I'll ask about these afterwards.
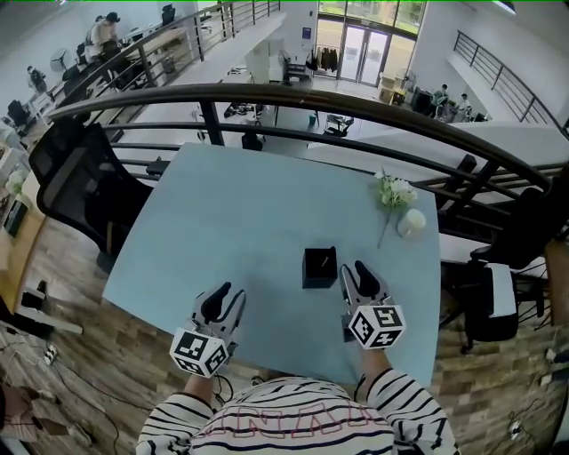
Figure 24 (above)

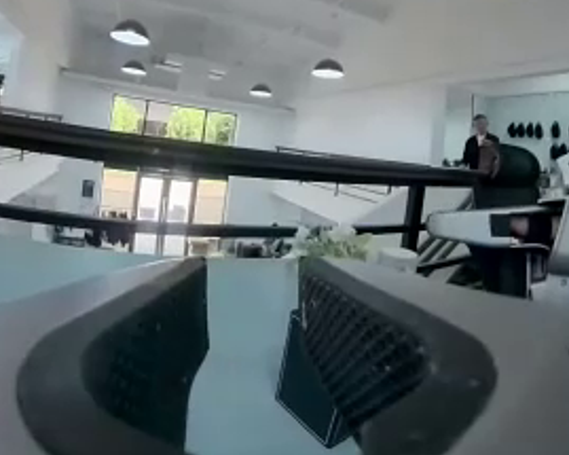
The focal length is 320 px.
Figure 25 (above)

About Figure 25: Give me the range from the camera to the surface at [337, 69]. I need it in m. 5.00 m
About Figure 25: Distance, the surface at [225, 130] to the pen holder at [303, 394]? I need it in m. 6.93 m
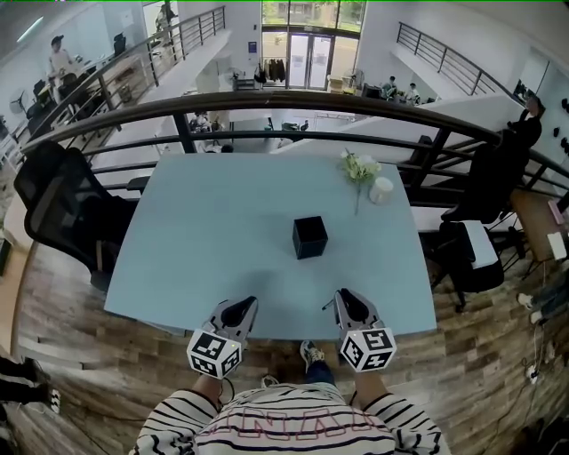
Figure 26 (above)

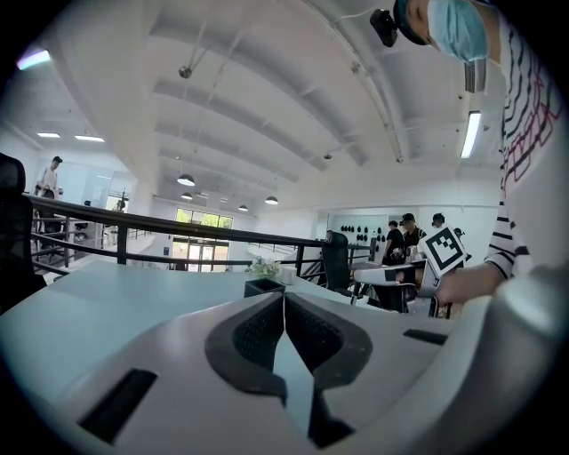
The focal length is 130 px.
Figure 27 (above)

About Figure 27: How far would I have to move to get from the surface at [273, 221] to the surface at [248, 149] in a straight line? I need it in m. 3.67 m
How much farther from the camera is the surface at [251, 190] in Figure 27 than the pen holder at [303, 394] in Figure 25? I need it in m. 6.70 m
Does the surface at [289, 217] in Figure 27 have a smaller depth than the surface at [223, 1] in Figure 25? nope
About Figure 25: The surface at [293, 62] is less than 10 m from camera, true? yep
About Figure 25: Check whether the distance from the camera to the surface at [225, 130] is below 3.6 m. nope
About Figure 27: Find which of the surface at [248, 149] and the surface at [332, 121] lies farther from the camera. the surface at [248, 149]
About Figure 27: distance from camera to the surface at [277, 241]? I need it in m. 1.15 m
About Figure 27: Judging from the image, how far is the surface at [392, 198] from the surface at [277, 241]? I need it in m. 4.25 m
